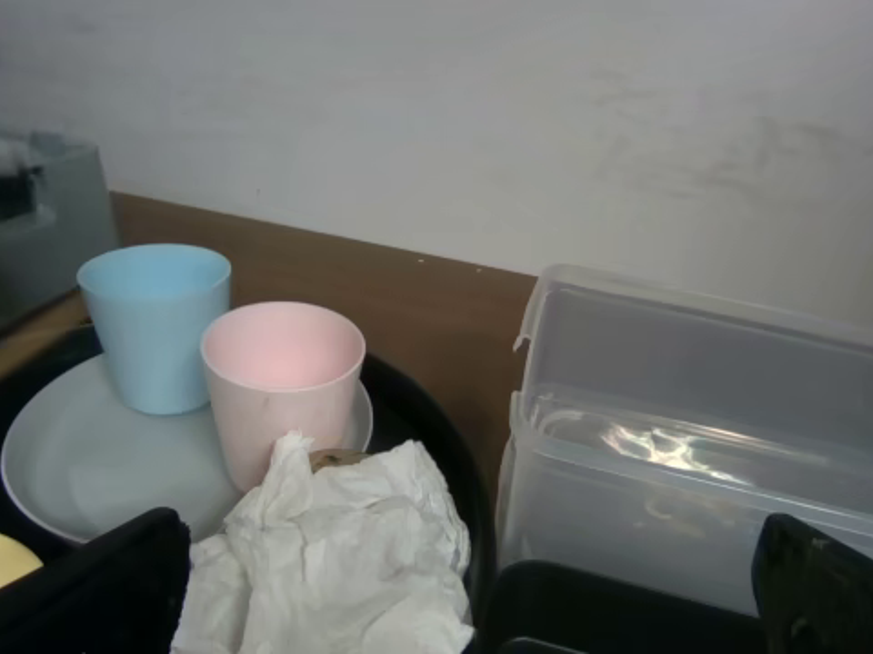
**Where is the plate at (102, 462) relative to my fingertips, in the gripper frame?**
You'd move 19.8 centimeters to the left, 12.7 centimeters down and 18.4 centimeters forward.

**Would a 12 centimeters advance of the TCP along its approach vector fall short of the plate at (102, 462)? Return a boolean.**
True

